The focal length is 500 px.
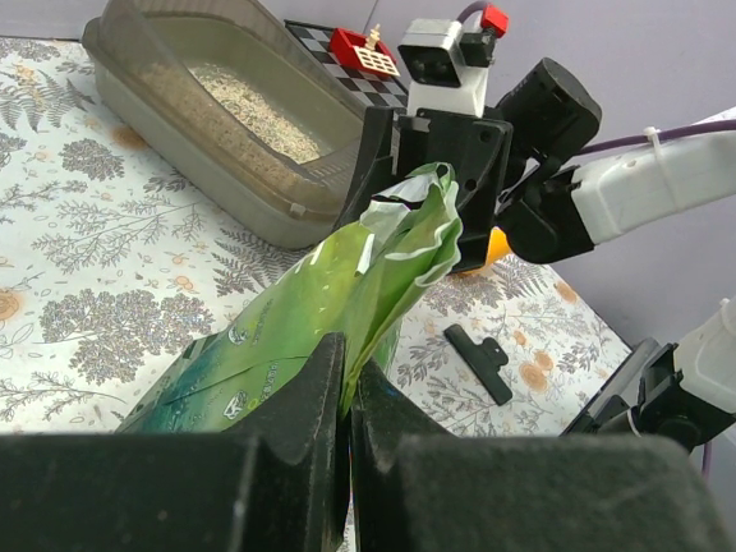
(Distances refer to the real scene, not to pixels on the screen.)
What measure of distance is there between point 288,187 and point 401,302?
13.59 inches

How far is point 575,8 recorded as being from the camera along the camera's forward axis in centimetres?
73.0

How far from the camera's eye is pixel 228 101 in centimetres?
61.0

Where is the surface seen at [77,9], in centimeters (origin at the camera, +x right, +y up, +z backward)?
(-36.2, 33.2, -61.3)

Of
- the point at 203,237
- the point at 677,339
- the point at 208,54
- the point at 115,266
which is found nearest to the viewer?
the point at 115,266

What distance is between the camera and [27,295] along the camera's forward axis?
374 mm

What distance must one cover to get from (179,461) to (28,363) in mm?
387

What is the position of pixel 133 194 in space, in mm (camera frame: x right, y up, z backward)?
(-233, 81, -491)

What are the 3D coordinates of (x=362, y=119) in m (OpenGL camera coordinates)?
(-0.008, 0.203, -0.656)

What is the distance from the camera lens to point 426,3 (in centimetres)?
87.6

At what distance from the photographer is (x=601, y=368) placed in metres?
0.672

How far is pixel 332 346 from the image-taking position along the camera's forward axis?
12.9 centimetres

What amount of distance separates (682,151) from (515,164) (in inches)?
4.63

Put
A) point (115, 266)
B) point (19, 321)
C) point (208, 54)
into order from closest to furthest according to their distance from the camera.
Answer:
point (19, 321), point (115, 266), point (208, 54)

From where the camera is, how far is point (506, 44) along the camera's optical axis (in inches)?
31.60

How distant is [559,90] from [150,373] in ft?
1.219

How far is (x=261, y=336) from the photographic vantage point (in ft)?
0.725

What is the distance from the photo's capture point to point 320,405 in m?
0.091

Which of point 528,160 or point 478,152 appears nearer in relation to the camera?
point 478,152

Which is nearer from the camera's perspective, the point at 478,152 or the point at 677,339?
the point at 478,152

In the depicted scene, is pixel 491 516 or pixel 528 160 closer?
pixel 491 516

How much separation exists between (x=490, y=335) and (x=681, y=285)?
1.100 ft

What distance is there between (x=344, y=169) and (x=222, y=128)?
13.5cm
